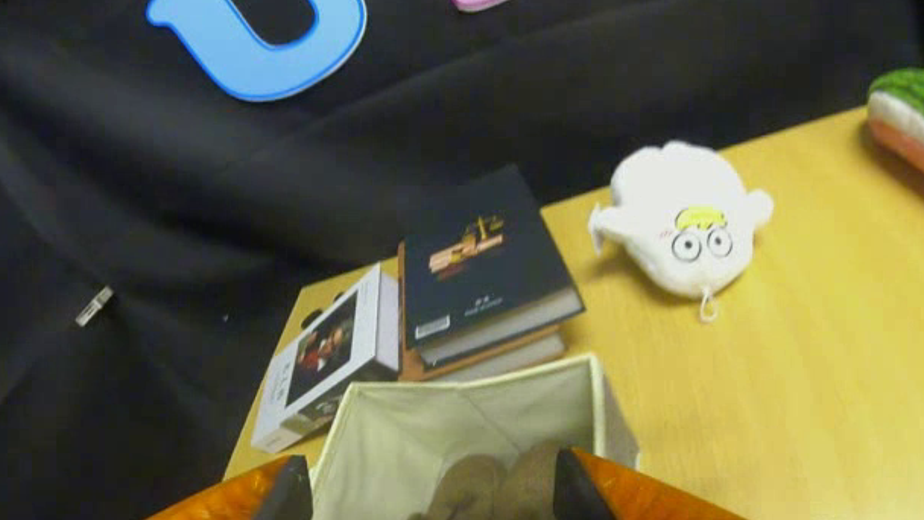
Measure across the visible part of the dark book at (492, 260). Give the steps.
Actual size ≈ 16.9 cm
Opposite edges: (402, 301), (551, 235)
Size in the image = √((551 - 402)² + (301 - 235)²) = 163 px
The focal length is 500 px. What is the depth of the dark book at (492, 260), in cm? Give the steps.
Depth = focal length · actual size / size in the image = 500 · 16.9 / 163 = 51.8 cm
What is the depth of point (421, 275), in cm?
53.6
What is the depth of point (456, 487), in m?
0.387
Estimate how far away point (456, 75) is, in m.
0.691
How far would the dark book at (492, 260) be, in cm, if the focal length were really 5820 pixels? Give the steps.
Depth = focal length · actual size / size in the image = 5820 · 16.9 / 163 = 603.4 cm
